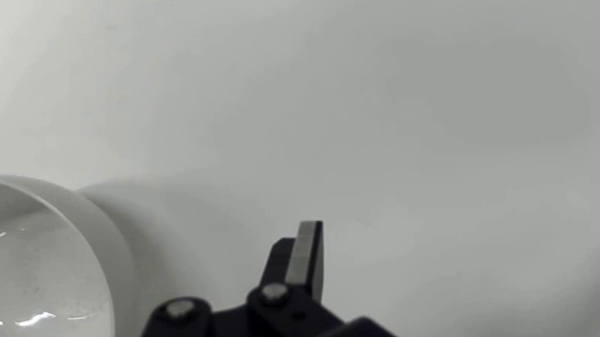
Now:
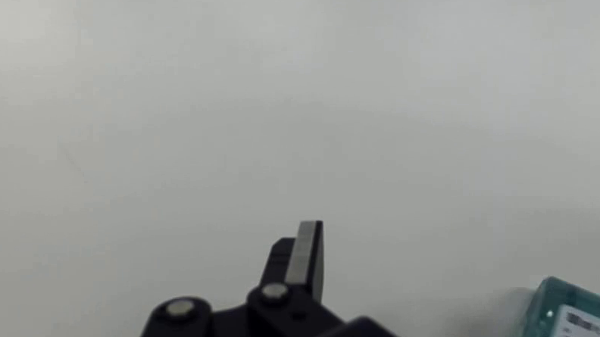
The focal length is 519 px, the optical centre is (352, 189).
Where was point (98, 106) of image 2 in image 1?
[353, 173]
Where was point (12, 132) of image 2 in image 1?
[301, 209]
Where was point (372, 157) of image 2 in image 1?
[553, 146]
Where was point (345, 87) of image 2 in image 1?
[519, 105]
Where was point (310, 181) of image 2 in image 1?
[515, 176]
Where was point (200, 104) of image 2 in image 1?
[422, 149]
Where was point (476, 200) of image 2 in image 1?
out of view
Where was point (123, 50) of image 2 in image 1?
[354, 130]
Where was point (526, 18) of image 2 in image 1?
out of view
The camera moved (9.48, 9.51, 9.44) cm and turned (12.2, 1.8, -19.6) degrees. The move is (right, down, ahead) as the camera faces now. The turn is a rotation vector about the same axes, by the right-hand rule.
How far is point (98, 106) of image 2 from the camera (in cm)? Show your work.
Same point in image 1: (353, 173)
Lens distortion: small
Corrected for the turn = (353, 173) rotated by (-12.2, -1.8, 19.6) degrees = (323, 281)
Parallax in x = 323 - 98 = 225 px
Pixels from centre = 323 - 352 = -29 px
Depth = (focal length · move right - pixels from centre · move ahead) / parallax = (519 · 9.48 - (-29) · 9.44) / 225 = (4920.12 - (-273.76)) / 225 = 5193.88 / 225 = 23.1 cm
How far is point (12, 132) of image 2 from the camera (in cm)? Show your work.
Same point in image 1: (301, 209)
Lens distortion: small
Corrected for the turn = (301, 209) rotated by (-12.2, -1.8, 19.6) degrees = (260, 298)
Parallax in x = 260 - 12 = 248 px
Pixels from centre = 260 - 352 = -92 px
Depth = (focal length · move right - pixels from centre · move ahead) / parallax = (519 · 9.48 - (-92) · 9.44) / 248 = (4920.12 - (-868.48)) / 248 = 5788.6 / 248 = 23.3 cm
